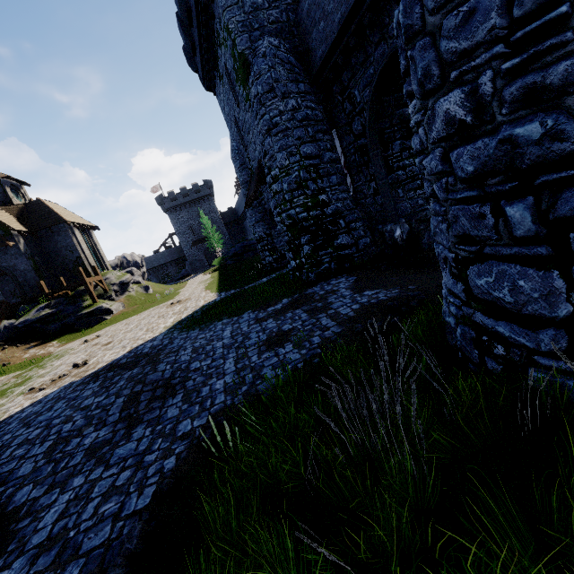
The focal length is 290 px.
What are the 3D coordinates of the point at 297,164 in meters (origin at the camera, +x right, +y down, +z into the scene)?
(0.44, -5.23, 12.25)

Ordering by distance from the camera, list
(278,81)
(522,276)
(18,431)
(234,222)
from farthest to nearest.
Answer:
(234,222) > (278,81) > (18,431) > (522,276)

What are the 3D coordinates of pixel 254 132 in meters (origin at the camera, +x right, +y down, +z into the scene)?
(-1.72, -8.13, 15.08)

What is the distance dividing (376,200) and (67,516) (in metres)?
13.4

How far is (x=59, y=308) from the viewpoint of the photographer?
22359 mm

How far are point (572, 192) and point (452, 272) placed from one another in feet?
5.79

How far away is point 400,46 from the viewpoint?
375 cm

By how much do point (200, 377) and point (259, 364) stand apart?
1.68m

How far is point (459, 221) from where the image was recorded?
140 inches

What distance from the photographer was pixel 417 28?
3.18m

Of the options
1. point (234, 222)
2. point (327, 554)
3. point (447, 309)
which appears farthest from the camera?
point (234, 222)

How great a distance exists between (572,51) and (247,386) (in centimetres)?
617

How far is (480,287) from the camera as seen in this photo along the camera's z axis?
3.48 metres

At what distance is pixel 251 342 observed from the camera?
8.31 meters

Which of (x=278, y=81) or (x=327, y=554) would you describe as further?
(x=278, y=81)

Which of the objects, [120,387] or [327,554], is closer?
[327,554]

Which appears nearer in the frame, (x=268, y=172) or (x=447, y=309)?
(x=447, y=309)

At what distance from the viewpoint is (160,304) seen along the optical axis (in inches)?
893

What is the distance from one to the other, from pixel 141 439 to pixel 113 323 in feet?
64.4

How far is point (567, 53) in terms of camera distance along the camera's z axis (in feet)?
7.46

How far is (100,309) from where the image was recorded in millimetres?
23641

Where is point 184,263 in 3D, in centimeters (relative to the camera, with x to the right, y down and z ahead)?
(-2308, -534, 6450)

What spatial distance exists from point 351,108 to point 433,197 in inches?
400
